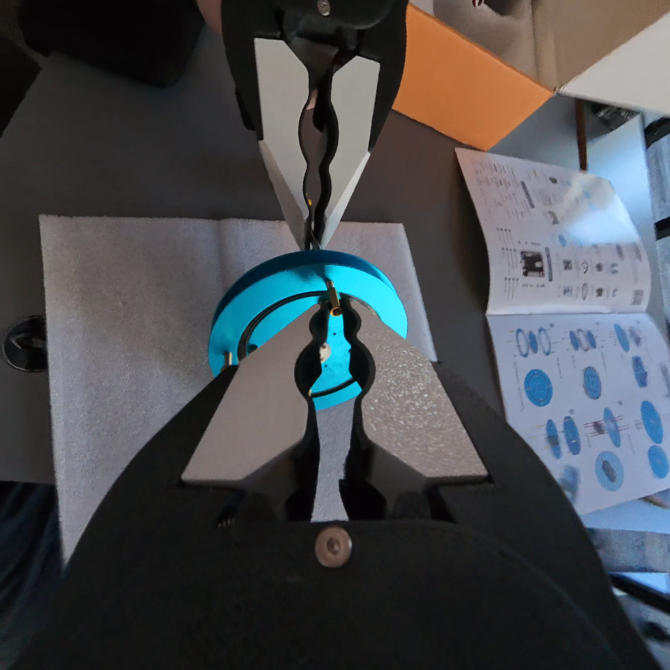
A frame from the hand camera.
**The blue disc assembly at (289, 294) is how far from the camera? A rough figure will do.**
about 6 in

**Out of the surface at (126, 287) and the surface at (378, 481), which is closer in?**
the surface at (378, 481)

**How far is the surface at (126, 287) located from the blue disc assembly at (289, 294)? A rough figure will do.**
about 5 in

